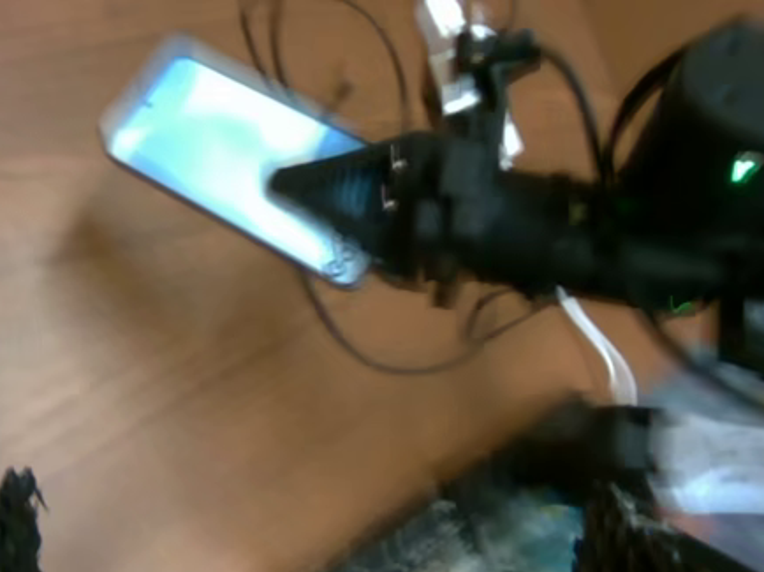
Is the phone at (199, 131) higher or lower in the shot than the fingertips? higher
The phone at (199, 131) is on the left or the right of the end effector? left
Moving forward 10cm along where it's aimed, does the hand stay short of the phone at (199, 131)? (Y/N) Y
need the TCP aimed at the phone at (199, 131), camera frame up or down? up
